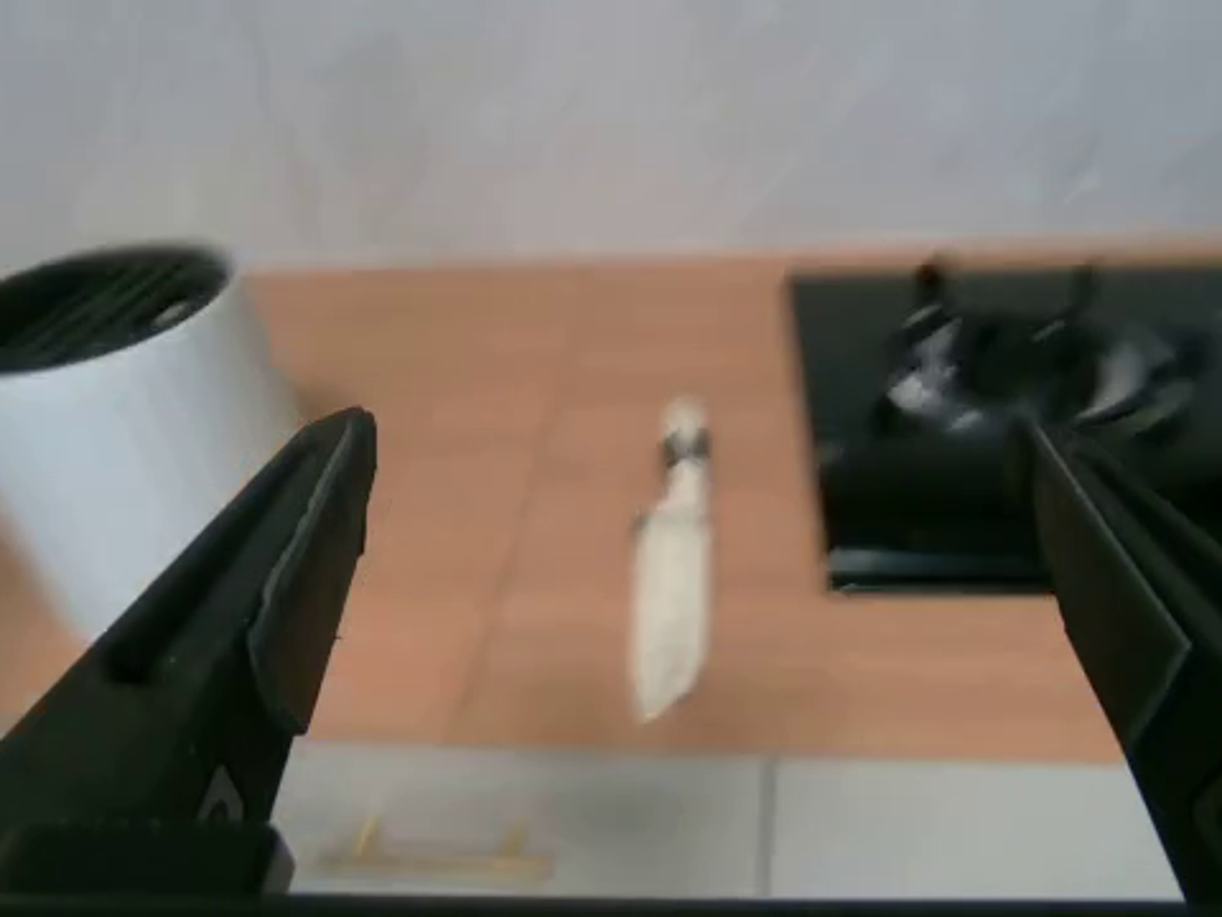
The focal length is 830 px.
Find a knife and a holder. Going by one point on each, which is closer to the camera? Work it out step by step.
Knife: at (670, 561), depth ≈ 47.9 cm
Holder: at (115, 421), depth ≈ 37.4 cm
Compare the depths: 37.4 < 47.9
Closer: holder
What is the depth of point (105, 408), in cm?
36.9
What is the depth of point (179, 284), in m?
0.416
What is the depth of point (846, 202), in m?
0.871
